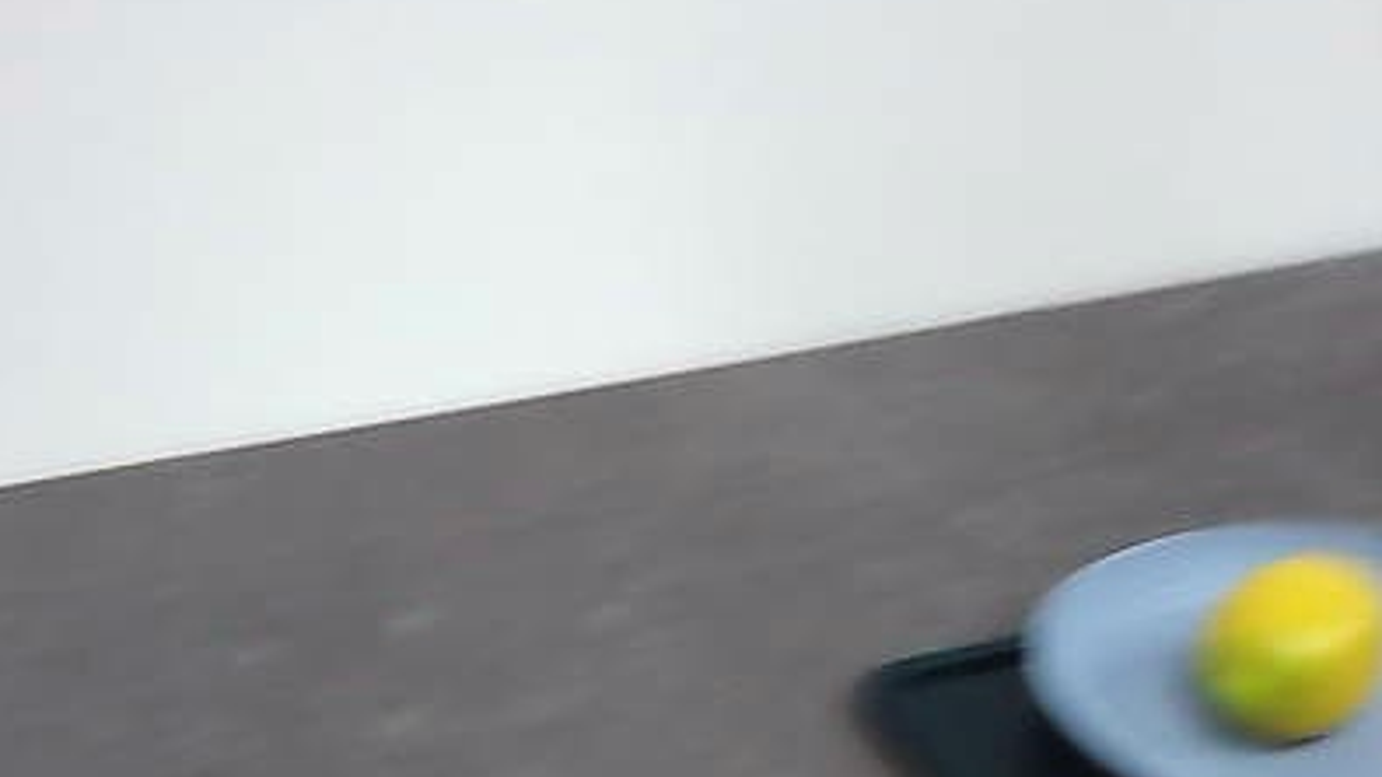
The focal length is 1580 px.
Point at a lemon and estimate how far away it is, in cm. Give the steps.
Position in the image: (1296, 645)
Opposite edges: (1225, 718), (1373, 569)
Size in the image = sqrt((1373 - 1225)^2 + (718 - 569)^2) = 210 px
Actual size: about 7.1 cm
Depth = focal length * actual size / size in the image = 1580 * 7.1 / 210 = 53.4 cm
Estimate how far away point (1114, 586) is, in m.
0.62
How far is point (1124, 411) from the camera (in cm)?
79.4
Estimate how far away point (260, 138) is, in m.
0.74
